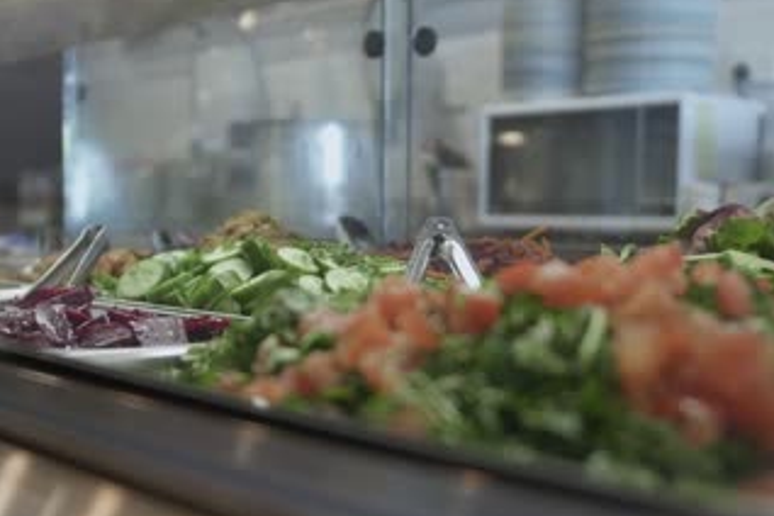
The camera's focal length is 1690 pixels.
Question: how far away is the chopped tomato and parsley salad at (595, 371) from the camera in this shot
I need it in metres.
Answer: approximately 0.90 m

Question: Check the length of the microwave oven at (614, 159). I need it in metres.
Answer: approximately 0.46 m

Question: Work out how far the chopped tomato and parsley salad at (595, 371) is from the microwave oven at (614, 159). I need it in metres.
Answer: approximately 1.89 m

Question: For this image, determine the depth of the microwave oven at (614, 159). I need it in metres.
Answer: approximately 2.75 m

